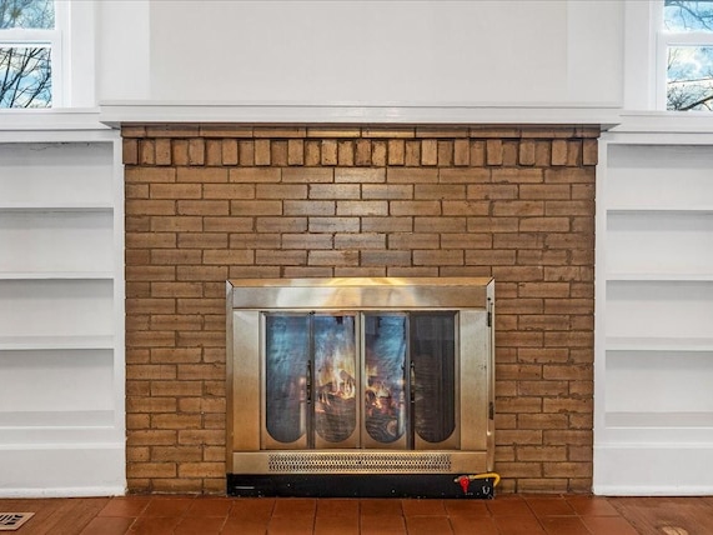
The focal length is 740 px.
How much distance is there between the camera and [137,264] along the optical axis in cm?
326

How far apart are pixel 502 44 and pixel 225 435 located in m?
2.08

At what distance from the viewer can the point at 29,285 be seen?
11.7 feet

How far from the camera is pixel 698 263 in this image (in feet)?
11.9

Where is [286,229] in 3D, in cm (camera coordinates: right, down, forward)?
(-31, -17, 326)

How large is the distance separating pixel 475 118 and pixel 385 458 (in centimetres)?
150

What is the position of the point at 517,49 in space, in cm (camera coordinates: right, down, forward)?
(69, -93, 313)

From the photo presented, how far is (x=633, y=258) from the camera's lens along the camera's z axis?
365 cm

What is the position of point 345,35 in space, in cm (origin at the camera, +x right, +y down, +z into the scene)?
(-5, -99, 315)

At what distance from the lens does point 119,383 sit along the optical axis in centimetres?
329

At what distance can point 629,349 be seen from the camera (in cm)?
337

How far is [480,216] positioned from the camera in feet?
10.7

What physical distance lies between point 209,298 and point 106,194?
80 cm

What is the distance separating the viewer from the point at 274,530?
2.85m

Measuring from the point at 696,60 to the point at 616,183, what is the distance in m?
0.72

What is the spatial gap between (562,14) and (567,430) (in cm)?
181

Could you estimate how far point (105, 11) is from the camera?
3.35m

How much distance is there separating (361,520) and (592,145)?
1882 millimetres
